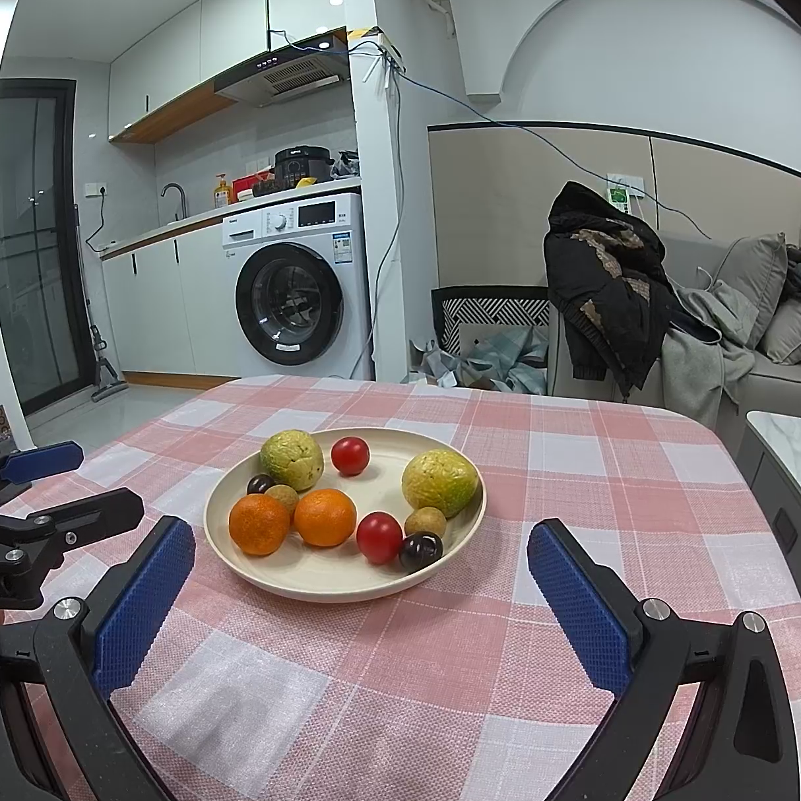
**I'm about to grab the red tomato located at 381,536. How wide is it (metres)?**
0.028 metres, roughly.

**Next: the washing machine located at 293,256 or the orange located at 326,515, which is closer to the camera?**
It looks like the orange is nearer.

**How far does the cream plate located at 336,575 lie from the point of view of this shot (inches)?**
Approximately 9.5 inches.

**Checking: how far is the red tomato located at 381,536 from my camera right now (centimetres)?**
It's about 23.7 centimetres away.

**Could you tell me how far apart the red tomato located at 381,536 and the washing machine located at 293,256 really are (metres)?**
About 1.476 metres, straight-line.

